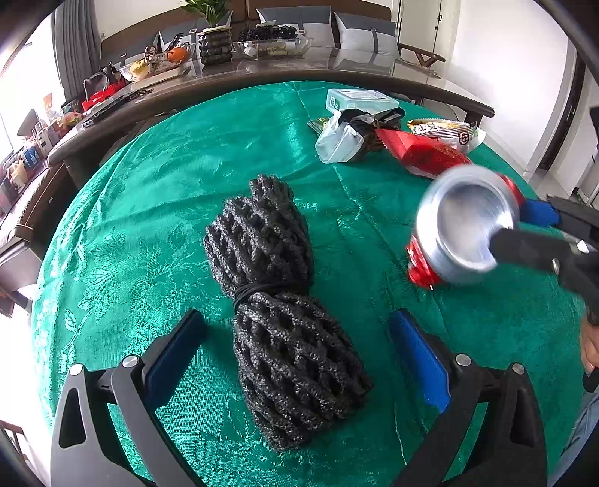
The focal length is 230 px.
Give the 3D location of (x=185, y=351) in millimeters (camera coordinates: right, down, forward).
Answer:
(-50, 44, 86)

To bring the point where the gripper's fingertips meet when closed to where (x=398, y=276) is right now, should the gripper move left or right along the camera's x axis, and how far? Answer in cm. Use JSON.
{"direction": "right", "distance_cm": 5.9}

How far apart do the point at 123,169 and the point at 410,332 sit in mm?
305

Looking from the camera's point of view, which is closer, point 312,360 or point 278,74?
point 312,360

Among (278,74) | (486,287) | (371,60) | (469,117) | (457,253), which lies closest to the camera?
(457,253)

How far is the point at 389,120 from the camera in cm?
17.1

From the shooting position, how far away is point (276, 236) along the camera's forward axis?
0.094 m

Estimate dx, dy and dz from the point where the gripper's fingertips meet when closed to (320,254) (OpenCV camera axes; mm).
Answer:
(13, -33, 4)

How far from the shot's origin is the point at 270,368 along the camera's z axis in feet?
0.213

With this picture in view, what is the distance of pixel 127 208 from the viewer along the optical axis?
15.9 centimetres

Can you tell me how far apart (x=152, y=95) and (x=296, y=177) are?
0.421 m

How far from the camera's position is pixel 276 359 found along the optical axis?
6.5cm

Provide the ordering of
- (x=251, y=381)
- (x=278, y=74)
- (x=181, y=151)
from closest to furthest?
1. (x=251, y=381)
2. (x=181, y=151)
3. (x=278, y=74)

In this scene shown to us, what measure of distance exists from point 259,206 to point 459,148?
0.652 ft

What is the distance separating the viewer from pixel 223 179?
17.7cm

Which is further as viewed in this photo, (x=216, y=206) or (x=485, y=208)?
(x=216, y=206)

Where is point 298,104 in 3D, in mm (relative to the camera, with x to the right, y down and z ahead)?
(-1, -211, 283)

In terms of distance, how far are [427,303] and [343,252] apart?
6.0cm

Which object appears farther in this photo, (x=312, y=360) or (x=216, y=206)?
(x=216, y=206)

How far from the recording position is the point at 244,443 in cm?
7.5

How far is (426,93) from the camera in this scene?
40.5cm

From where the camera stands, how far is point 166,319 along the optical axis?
109mm

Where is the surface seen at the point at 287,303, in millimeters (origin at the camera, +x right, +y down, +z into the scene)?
(-4, 18, 79)

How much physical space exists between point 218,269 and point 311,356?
5.6 centimetres

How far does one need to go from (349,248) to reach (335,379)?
8.7 cm

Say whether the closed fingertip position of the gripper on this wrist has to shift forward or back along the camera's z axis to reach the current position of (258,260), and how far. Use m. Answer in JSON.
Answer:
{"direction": "back", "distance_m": 0.041}

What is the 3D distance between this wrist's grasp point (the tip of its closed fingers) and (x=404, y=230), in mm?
90
